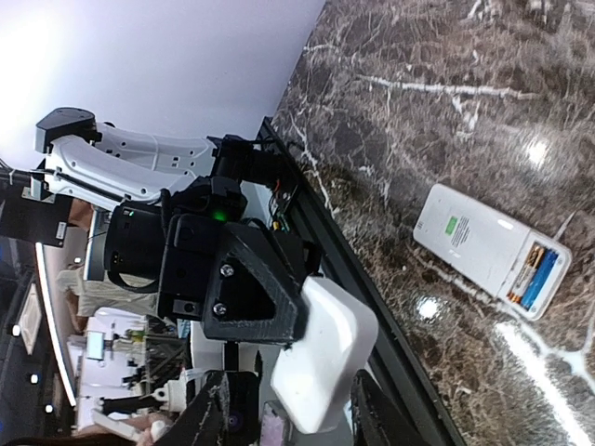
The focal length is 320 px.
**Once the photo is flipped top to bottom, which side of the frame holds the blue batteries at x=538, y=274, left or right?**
right

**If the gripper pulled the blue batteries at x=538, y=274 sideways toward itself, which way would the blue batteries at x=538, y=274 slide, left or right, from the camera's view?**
left

